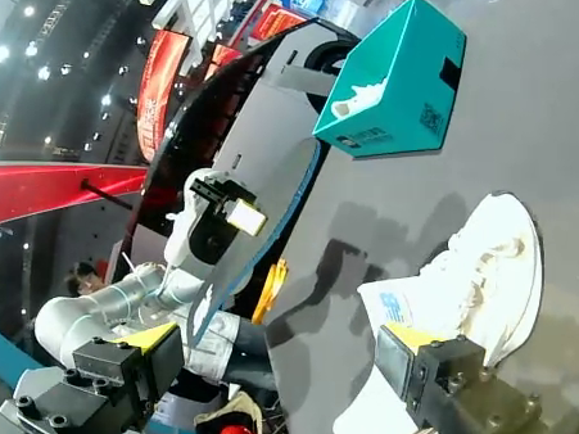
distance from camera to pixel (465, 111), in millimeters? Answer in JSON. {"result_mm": 366}
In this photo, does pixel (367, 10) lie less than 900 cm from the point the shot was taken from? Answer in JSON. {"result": true}
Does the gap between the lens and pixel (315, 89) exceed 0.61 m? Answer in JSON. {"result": true}
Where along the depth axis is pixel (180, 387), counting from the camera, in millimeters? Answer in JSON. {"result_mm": 2573}
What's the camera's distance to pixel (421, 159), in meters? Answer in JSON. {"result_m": 0.452}
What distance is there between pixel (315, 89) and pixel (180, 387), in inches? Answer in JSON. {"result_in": 129.2}
